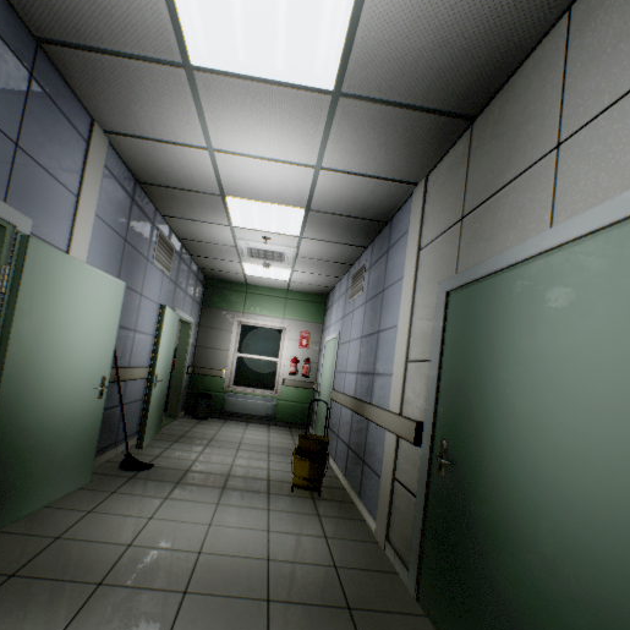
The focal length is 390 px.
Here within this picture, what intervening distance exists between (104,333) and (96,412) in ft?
2.55

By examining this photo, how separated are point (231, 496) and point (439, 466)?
2.43 m

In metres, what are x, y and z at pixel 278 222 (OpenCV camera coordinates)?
(-0.49, -1.22, 5.22)

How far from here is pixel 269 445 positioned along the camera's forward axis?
6.78 m

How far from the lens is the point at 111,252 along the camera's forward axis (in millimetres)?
4097

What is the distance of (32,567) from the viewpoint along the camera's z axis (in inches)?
88.2

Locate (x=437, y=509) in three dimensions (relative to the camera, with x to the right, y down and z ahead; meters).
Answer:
(0.77, 1.24, 2.46)

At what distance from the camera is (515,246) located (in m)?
2.09

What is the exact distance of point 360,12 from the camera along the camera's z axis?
7.07 ft

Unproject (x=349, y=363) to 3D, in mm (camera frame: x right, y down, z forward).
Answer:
(507, 750, 5892)

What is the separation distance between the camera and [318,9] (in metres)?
2.14

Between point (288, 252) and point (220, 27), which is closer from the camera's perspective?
point (220, 27)

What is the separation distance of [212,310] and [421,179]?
264 inches

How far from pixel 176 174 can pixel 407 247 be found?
8.36 ft

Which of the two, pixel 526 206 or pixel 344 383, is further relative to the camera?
pixel 344 383

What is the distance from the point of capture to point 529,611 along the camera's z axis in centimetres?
157

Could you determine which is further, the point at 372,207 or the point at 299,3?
the point at 372,207

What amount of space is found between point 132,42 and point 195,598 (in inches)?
134

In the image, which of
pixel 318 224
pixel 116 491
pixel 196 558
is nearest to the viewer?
pixel 196 558

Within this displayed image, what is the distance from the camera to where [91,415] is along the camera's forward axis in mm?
3580

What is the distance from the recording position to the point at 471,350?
93.4 inches

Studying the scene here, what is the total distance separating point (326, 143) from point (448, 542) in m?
3.05

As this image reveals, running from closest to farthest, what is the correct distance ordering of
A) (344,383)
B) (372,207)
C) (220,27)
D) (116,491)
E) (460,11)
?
(460,11) < (220,27) < (116,491) < (372,207) < (344,383)
